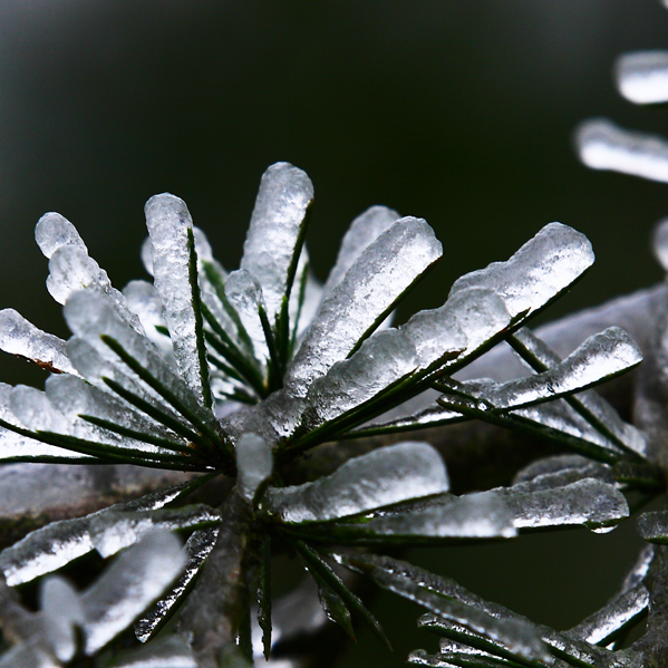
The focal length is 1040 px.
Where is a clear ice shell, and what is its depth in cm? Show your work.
Position in the image: (178, 287)
Edges: (163, 195), (210, 407)
Apparent size = sqrt((210 - 163)^2 + (407 - 195)^2) = 217 px
Real size ≈ 2.4 cm
Depth = focal length * real size / apparent size = 1040 * 2.4 / 217 = 11.5 cm
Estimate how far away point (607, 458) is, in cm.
13.8
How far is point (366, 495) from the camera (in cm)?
10.1
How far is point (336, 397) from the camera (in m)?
0.114
